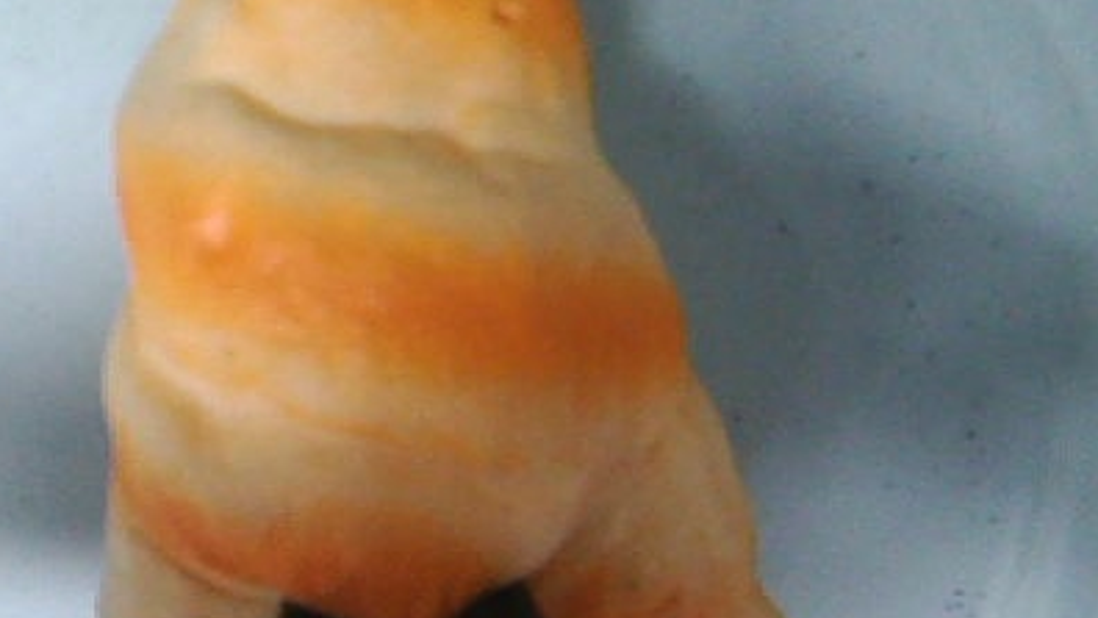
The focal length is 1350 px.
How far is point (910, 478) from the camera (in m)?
0.163
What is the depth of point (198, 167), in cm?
10.8
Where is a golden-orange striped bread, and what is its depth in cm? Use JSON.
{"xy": [400, 392], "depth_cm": 10.5}
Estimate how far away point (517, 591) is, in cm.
11.2
